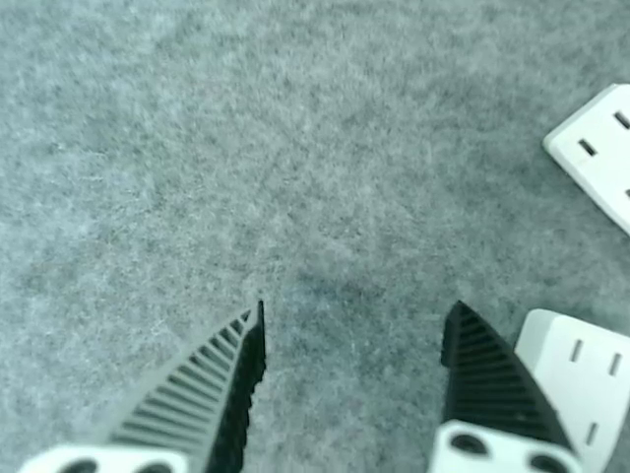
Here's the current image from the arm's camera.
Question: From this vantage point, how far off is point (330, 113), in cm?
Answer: 16 cm

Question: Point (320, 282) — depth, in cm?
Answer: 15 cm

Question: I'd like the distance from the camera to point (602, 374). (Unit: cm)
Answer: 13 cm

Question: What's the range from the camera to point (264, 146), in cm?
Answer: 16 cm

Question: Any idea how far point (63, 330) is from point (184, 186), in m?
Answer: 0.06 m

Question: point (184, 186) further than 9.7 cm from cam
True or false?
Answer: True

